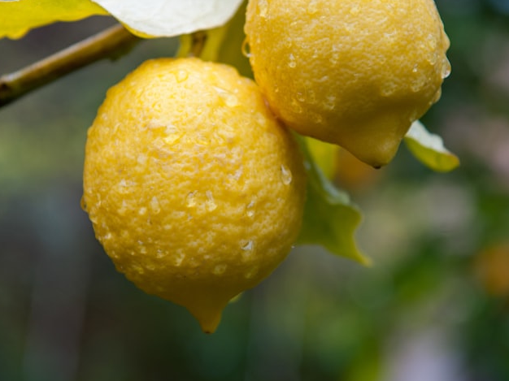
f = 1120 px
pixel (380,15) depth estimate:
31.1 centimetres
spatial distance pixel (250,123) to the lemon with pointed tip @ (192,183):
2.6 centimetres
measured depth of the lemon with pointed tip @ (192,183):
31.4 centimetres
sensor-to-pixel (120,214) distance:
31.9 centimetres
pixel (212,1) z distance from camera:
35.7 centimetres
